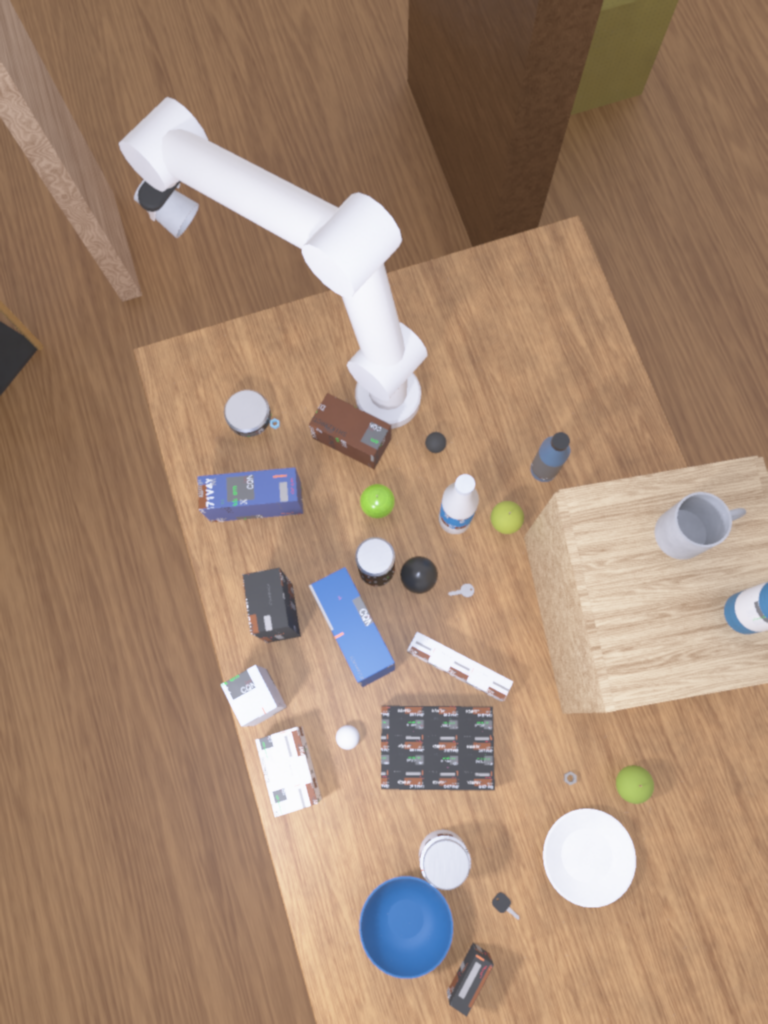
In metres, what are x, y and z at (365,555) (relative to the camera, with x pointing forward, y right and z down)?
(1.380, -0.031, 0.072)

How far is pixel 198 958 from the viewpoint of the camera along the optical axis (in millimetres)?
2111

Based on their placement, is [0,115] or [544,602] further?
[0,115]

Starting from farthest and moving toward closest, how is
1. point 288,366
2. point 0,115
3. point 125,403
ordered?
point 125,403
point 0,115
point 288,366

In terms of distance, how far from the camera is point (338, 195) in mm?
2636

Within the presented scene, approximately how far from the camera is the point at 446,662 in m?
1.408

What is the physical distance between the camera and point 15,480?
95.44 inches

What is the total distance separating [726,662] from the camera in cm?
115.0

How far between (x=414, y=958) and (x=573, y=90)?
177.7 centimetres

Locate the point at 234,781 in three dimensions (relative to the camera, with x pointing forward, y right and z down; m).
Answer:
(2.213, -0.399, 0.719)

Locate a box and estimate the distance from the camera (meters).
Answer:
(288, 771), 1.344 meters

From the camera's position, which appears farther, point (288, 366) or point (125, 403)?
point (125, 403)

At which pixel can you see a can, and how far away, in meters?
[247,413], 1.536 meters

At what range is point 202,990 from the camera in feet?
6.867

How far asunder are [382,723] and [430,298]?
2.667 ft

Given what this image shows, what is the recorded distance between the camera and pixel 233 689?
1328 mm

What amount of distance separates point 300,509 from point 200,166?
1.914 feet

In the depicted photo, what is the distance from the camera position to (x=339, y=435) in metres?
1.475

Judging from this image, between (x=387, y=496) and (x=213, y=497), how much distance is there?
30.4 centimetres
